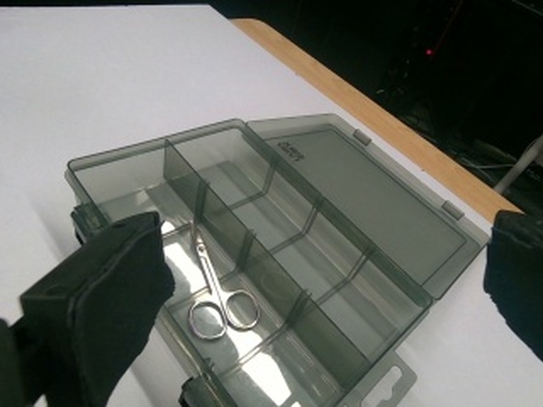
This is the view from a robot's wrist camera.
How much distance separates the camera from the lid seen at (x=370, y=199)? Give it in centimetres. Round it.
33 centimetres
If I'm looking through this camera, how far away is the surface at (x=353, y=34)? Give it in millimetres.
1629 millimetres
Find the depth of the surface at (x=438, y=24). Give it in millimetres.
1766 millimetres
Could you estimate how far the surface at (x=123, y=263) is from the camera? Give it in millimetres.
74 millimetres
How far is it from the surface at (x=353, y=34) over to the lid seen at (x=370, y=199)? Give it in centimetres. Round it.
153 centimetres
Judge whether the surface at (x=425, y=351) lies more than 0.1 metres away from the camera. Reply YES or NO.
YES
